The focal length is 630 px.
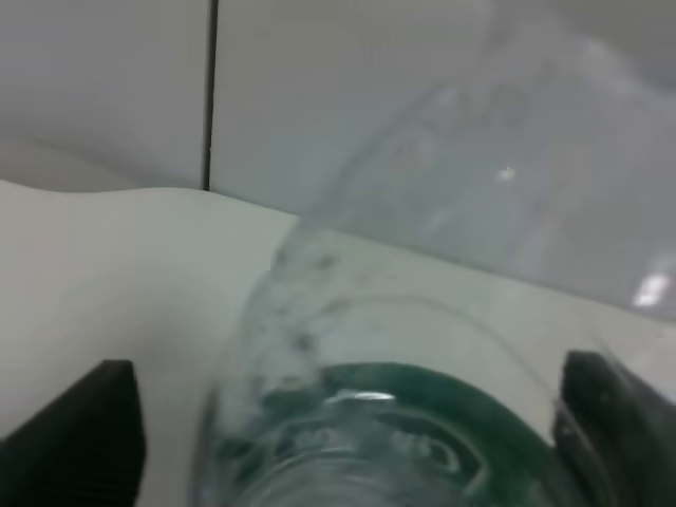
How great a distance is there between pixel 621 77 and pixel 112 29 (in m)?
0.179

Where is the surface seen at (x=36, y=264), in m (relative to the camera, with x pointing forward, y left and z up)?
(0.220, 0.102, -0.002)

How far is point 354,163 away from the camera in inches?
9.89

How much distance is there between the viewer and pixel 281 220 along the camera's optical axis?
264mm

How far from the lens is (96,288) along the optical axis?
0.709 feet

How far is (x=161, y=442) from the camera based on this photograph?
0.586ft

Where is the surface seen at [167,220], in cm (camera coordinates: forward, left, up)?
(24.8, 6.5, 1.4)

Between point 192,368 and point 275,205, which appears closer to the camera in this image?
point 192,368

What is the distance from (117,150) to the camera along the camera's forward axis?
26.9cm

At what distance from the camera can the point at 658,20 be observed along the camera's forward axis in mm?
201

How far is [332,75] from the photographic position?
9.09 inches

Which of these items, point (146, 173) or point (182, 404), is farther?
point (146, 173)

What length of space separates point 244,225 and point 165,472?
109 mm

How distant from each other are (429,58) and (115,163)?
13.9 centimetres

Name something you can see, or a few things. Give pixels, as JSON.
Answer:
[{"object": "bottle", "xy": [423, 424]}]

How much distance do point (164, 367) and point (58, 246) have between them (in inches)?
2.59

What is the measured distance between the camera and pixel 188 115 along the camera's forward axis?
25.3 cm
